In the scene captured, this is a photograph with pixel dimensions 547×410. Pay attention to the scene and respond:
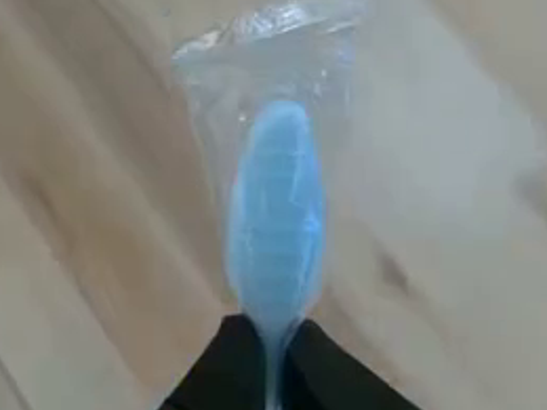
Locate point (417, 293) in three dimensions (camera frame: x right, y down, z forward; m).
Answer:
(0.052, 0.032, 0.254)

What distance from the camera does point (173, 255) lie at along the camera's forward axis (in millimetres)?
266

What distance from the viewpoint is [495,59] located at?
0.263 m

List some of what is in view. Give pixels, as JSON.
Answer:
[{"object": "blue brush", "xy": [272, 228]}]

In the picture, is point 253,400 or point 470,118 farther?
point 470,118

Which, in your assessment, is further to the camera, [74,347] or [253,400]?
[74,347]

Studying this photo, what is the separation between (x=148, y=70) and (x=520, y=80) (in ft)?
0.467

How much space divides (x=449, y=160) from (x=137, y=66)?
12.8 cm

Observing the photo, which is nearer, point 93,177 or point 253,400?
point 253,400

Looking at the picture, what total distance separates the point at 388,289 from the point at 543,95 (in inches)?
3.54

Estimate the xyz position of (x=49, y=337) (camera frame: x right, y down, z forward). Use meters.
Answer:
(-0.091, 0.054, 0.267)

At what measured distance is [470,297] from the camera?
0.252 meters

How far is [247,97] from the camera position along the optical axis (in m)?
0.272

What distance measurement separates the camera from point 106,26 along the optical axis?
11.13 inches

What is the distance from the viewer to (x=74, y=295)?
0.268 metres

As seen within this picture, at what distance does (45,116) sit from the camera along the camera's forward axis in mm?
280

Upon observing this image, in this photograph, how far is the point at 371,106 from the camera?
26.6cm

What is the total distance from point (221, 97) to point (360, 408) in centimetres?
21.1
